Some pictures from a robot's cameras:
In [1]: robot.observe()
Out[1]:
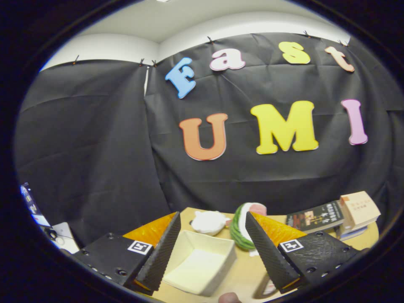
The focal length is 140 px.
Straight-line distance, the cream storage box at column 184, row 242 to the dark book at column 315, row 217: 54.4 centimeters.
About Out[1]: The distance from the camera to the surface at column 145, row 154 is 99.1 centimeters.
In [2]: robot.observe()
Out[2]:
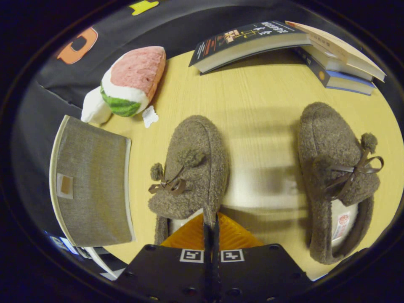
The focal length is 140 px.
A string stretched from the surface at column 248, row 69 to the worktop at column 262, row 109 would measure 12.9 centimeters.
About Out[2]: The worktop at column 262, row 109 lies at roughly 18.4 centimeters from the camera.
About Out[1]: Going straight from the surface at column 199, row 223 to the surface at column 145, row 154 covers 71.9 centimeters.
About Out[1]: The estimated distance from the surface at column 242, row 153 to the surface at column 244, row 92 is 41.5 centimeters.
